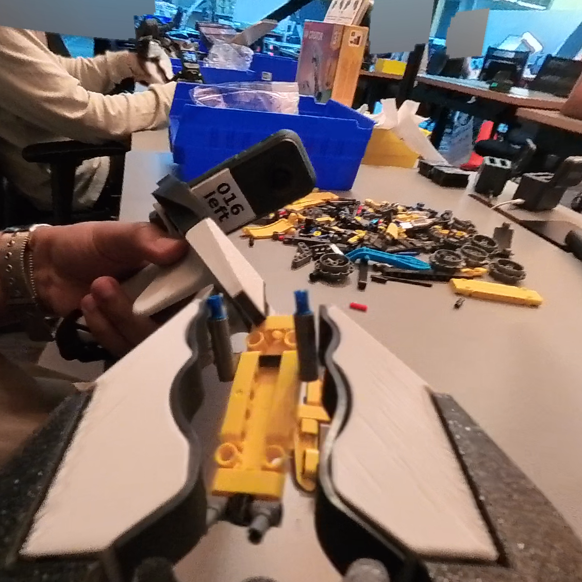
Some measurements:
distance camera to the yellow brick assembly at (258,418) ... 0.132 meters.
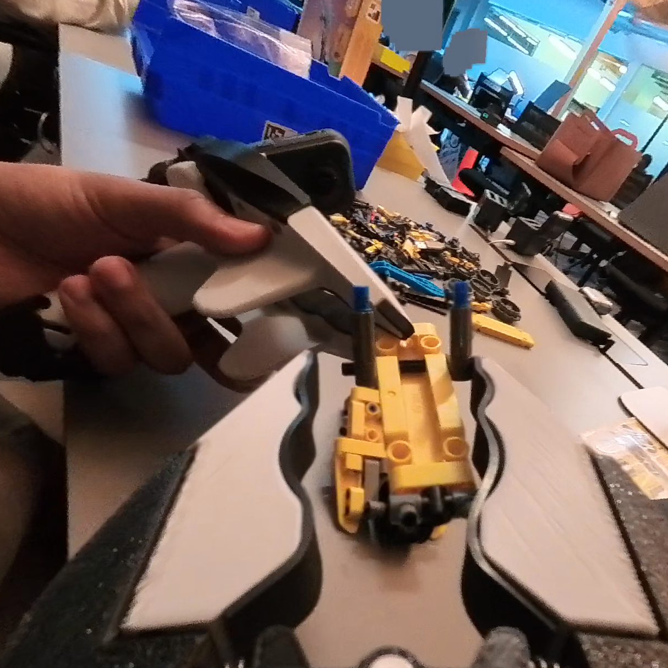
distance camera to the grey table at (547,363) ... 0.460 meters.
